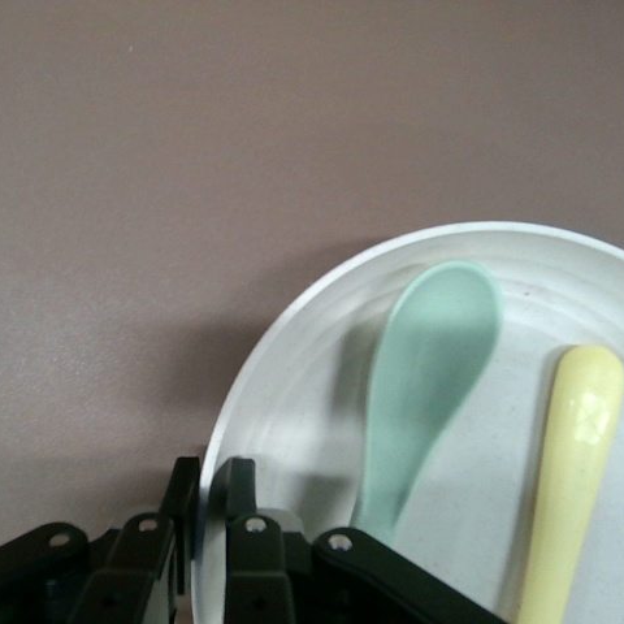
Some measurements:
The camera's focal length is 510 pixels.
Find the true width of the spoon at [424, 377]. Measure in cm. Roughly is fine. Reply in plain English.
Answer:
Width-wise, the spoon at [424, 377] comes in at 3 cm.
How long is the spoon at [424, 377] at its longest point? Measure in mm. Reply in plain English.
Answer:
In the real world, the longest dimension of the spoon at [424, 377] is about 87 mm.
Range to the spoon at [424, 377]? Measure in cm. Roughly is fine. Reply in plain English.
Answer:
The camera sees the spoon at [424, 377] at a depth of 17 cm.
